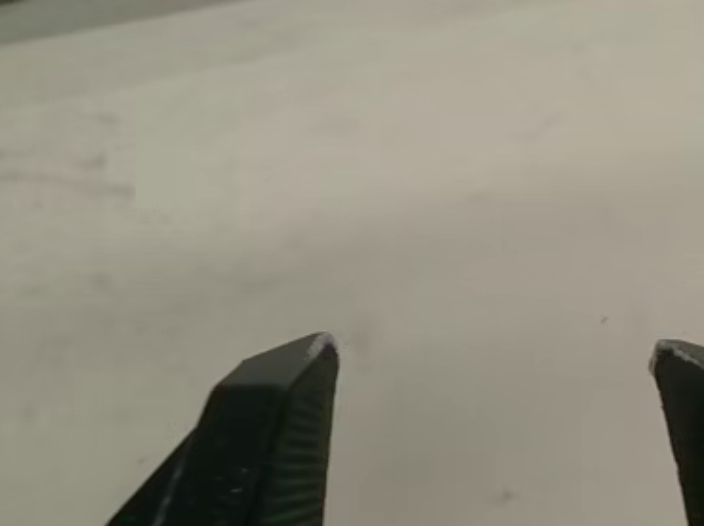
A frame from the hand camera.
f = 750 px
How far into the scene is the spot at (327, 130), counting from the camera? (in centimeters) ~19.3 centimeters
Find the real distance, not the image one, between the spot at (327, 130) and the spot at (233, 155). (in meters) ~0.024 meters
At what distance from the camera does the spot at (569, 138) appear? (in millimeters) ~194 millimeters
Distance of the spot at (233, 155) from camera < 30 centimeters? yes
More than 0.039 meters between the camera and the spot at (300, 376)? yes
